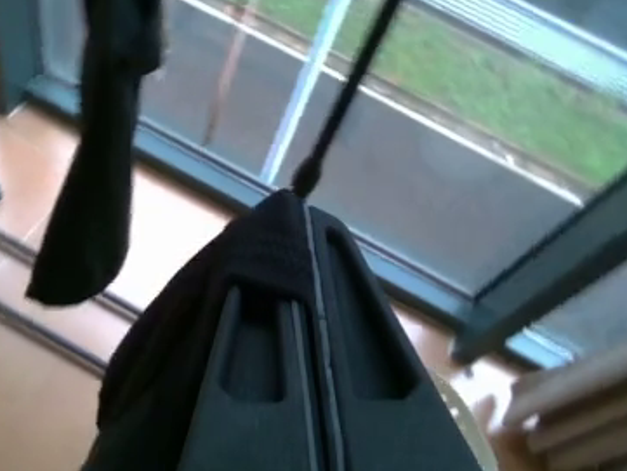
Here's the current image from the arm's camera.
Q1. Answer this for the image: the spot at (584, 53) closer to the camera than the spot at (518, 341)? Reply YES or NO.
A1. YES

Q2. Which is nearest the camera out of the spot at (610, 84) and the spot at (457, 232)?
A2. the spot at (610, 84)

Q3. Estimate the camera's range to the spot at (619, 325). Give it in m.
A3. about 1.6 meters

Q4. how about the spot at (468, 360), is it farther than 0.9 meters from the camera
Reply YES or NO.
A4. YES

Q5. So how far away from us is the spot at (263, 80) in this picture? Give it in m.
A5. about 1.5 meters

